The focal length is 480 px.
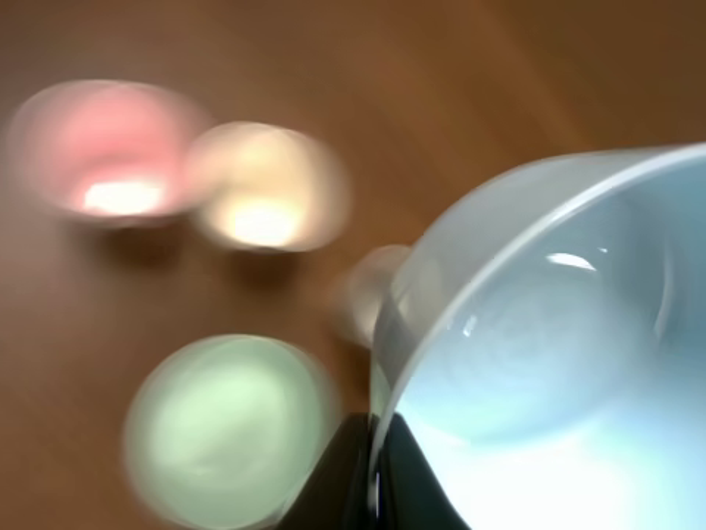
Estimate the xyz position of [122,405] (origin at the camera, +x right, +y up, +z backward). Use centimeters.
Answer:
(-15.1, -9.3, -32.1)

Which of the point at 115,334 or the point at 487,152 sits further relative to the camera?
the point at 487,152

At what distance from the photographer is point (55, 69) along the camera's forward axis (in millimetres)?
333

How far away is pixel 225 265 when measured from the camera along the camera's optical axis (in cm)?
36.2

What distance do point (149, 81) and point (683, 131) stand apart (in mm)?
507

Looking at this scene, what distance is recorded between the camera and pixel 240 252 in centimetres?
36.8

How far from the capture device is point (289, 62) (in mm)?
407

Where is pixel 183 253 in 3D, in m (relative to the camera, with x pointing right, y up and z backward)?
(-0.122, 0.008, -0.351)

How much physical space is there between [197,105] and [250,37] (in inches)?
3.07

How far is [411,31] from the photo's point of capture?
46.6 centimetres

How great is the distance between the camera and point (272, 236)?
0.30 meters

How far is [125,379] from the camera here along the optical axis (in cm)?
32.5

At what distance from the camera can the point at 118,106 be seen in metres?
0.29

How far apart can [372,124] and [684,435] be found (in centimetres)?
35.8

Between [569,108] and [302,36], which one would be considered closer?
[302,36]

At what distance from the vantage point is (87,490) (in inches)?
12.06

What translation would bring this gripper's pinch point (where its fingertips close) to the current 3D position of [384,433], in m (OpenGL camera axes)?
(0.001, 0.005, 0.014)

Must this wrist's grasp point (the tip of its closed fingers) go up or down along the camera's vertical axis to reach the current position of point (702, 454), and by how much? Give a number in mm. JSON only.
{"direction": "down", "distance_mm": 19}

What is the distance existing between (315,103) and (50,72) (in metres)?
0.19

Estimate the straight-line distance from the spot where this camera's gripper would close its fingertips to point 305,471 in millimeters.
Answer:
298

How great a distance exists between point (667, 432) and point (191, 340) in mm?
295

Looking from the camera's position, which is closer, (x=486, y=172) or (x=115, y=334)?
(x=115, y=334)

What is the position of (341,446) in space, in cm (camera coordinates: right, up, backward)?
(-0.2, -2.9, -7.6)

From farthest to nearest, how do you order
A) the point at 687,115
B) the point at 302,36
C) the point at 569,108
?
the point at 569,108 → the point at 687,115 → the point at 302,36

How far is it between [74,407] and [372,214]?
0.855ft

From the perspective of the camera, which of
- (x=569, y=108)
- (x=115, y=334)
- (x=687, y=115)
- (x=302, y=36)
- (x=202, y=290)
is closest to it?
(x=115, y=334)

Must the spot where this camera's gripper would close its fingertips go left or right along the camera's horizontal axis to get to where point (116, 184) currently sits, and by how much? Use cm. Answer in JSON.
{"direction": "left", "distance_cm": 14.6}
